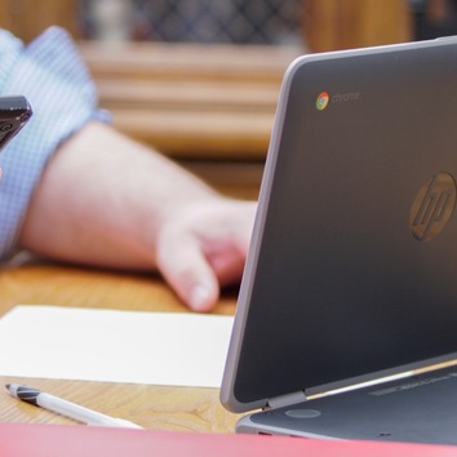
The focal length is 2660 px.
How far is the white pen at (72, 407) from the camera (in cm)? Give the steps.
Edge pixels: (7, 384), (138, 429)
Real size parallel to the image plane ~ 7.7 cm
Size in pixels = sqrt((138 - 7)**2 + (429 - 384)**2) = 139 px
Distance = focal length * real size / size in pixels = 2660 * 7.7 / 139 = 147.4 cm
